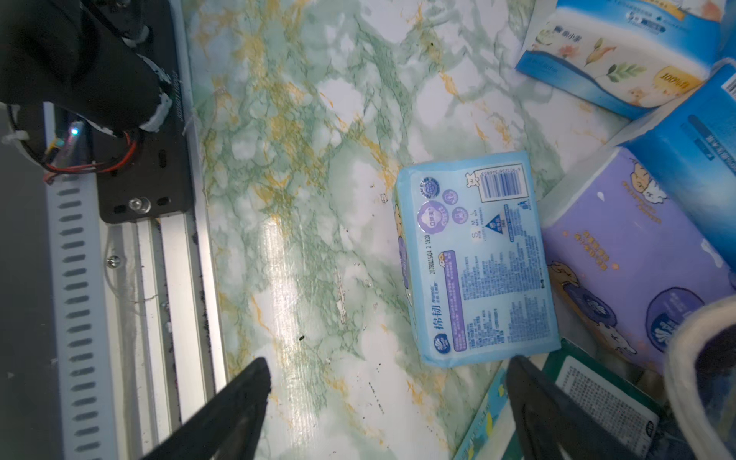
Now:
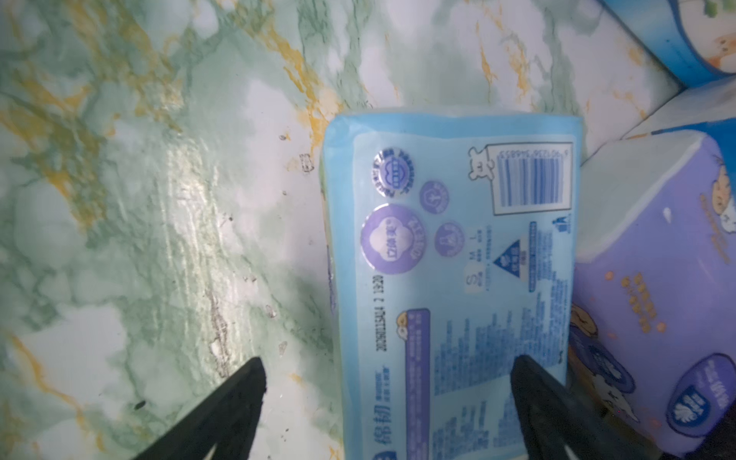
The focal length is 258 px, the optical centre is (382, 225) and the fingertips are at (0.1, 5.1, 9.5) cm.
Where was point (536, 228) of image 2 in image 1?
[508, 207]
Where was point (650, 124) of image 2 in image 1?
[607, 146]
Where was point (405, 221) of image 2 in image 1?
[437, 208]
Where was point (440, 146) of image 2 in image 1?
[450, 174]
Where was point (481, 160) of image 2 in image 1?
[472, 178]
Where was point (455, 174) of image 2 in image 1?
[459, 186]
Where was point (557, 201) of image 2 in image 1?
[519, 193]
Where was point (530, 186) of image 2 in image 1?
[500, 187]
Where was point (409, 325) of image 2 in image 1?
[445, 259]
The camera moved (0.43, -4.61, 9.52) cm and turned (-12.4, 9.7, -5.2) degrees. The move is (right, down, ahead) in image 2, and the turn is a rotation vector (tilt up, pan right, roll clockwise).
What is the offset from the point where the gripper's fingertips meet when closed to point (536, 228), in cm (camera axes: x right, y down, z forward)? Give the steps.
Match in image 1: (508, 207)
Lens distortion: small
With the camera's turn undone = (508, 207) rotated by (12.4, -9.7, 5.2) degrees = (464, 162)
Parallax in x = 464 − 536 = -72 px
Pixels from centre = 464 − 382 = 82 px
Depth = (focal length × move right − pixels from centre × move ahead) ÷ parallax = (258 × 0.43 − 82 × 9.52) ÷ (-72) = (110.94 − 780.64) ÷ (-72) = -669.7 ÷ (-72) = 9.3 cm
Right of the camera = (x − centre x) × depth ÷ focal length = (536 − 382) × 9.3 ÷ 258 = 5.6 cm
Down from the camera = (y − centre y) × depth ÷ focal length = (228 − 225) × 9.3 ÷ 258 = 0.1 cm
From the fingertips = (right, down, depth) − fingertips = (5.6, 0.1, 9.3) − (0.1, 5.1, 9.5) = (5.5, -5.0, -0.2) cm
Between the fingers? no
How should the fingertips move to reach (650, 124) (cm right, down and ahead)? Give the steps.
Match in image 1: (607, 146)
Lens distortion: small
With the camera's turn undone = (607, 146) rotated by (12.4, -9.7, 5.2) degrees = (561, 113)
Parallax in x = 561 − 650 = -89 px
Pixels from centre = 561 − 382 = 179 px
Depth = (focal length × move right − pixels from centre × move ahead) ÷ parallax = (258 × 0.43 − 179 × 9.52) ÷ (-89) = (110.94 − 1704.08) ÷ (-89) = -1593.14 ÷ (-89) = 17.9 cm
Right of the camera ≈ 18.7 cm
Down from the camera ≈ -6.6 cm
From the fingertips = (right, down, depth) − fingertips = (18.7, -6.6, 17.9) − (0.1, 5.1, 9.5) = (18.6, -11.7, 8.4) cm
Between the fingers? no
